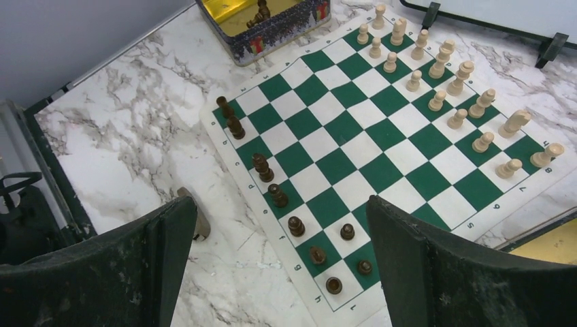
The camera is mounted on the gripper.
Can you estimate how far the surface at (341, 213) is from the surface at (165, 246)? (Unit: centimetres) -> 24.4 centimetres
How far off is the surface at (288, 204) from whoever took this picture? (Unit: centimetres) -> 34.5 centimetres
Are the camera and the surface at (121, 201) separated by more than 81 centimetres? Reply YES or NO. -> NO
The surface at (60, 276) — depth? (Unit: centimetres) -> 6.3 centimetres
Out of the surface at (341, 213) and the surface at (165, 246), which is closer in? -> the surface at (165, 246)
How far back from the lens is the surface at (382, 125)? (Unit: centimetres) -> 36.8 centimetres
